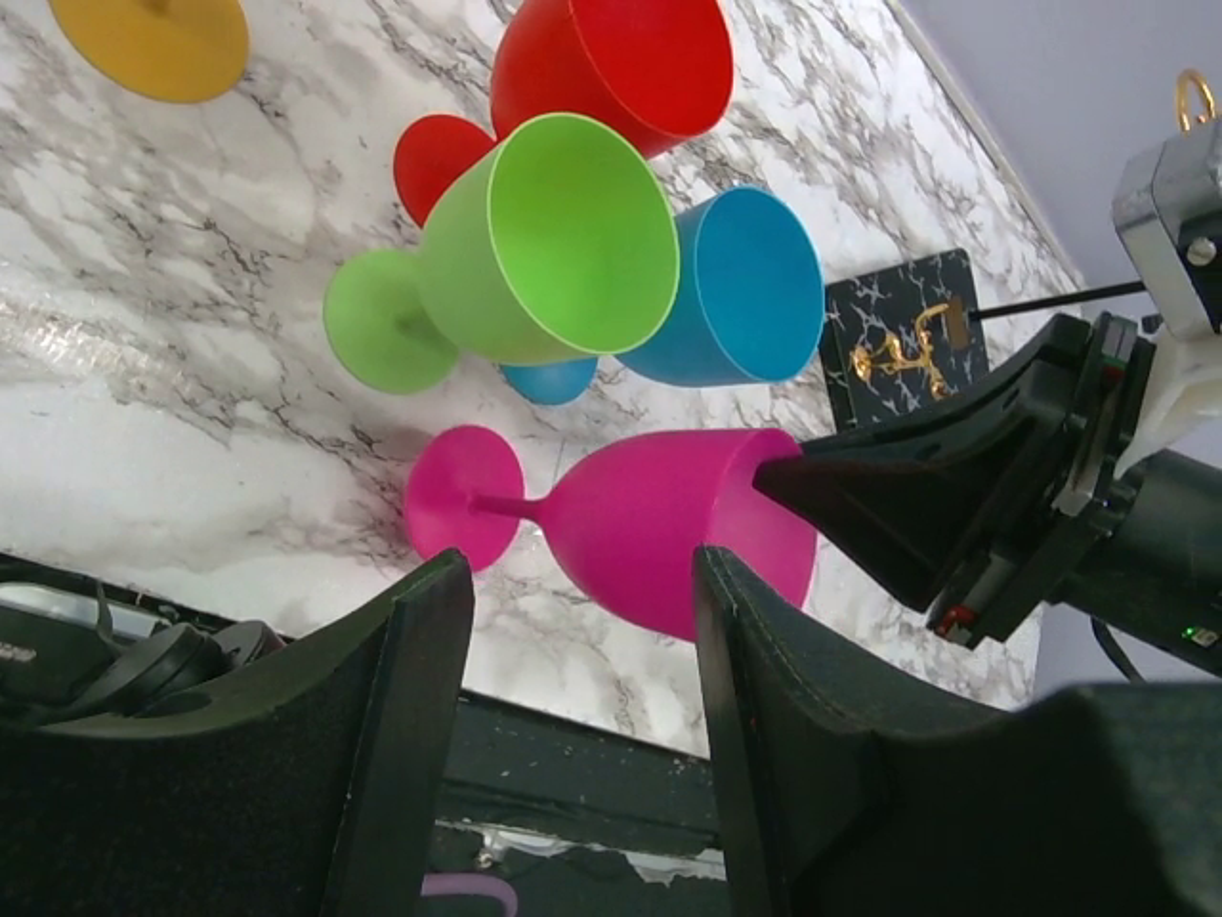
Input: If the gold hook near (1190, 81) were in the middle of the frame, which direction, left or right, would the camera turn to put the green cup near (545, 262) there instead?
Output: left
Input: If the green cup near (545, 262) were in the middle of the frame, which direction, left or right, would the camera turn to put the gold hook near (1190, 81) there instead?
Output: right
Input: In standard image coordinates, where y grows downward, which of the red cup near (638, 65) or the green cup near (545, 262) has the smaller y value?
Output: the red cup
